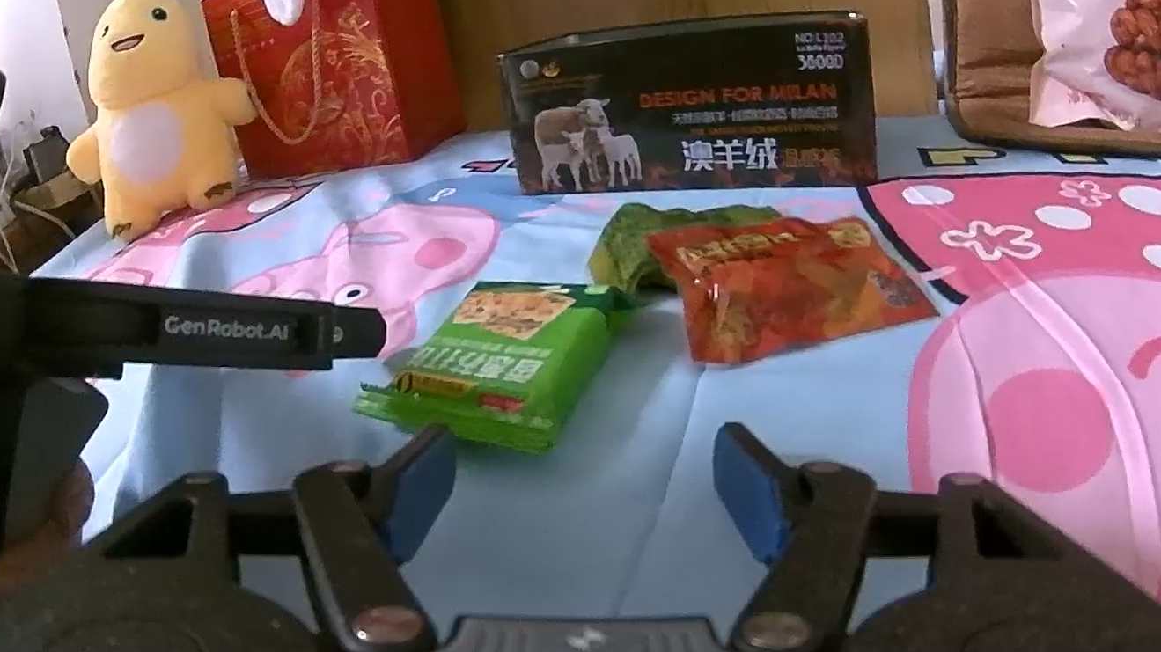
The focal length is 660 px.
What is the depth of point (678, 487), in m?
0.162
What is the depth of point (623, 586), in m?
0.138
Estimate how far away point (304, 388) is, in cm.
23.3
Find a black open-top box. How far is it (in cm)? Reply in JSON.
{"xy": [692, 108], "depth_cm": 32.7}
